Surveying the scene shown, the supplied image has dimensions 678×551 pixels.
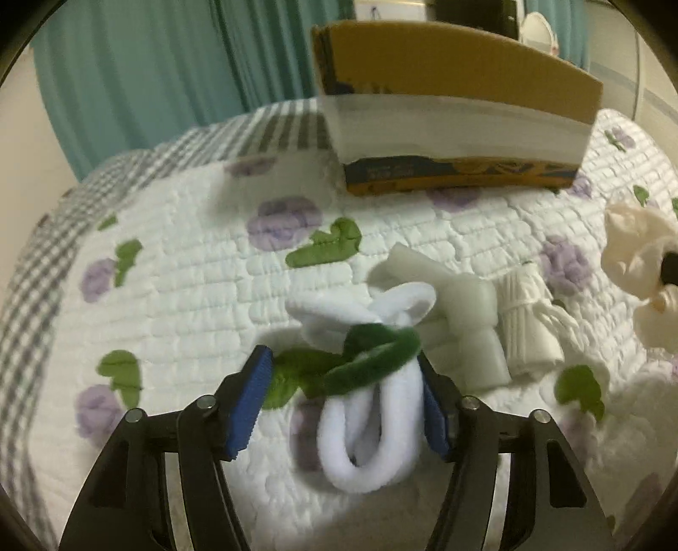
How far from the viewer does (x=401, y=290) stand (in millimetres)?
101

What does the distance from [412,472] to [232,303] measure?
0.117m

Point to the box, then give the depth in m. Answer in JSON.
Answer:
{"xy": [458, 106], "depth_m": 0.108}

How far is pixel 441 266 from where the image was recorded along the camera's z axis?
5.04 inches

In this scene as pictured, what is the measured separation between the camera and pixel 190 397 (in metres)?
0.101

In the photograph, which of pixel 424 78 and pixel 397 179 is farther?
pixel 397 179

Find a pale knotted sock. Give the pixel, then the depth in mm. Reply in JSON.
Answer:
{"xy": [466, 314], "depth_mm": 108}

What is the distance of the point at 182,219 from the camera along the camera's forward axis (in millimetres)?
163

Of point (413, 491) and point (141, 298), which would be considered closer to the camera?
point (413, 491)

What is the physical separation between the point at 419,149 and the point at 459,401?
13.3cm

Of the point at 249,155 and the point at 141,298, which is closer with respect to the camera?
the point at 141,298

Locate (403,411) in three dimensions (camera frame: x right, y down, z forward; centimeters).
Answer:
(2.2, 4.2, 7.8)

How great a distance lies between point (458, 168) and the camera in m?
0.147

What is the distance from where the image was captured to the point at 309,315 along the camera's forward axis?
96mm

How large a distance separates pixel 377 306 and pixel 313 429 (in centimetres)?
5.7

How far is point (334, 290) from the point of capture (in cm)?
13.3

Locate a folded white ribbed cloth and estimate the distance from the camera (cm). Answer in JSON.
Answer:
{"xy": [530, 322], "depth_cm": 9.4}

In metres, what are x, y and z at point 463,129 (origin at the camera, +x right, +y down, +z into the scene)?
(0.074, -0.092, 0.120)

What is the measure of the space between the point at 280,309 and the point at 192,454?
0.277 feet

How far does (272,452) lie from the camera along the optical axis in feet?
0.290

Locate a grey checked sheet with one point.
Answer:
(38, 271)
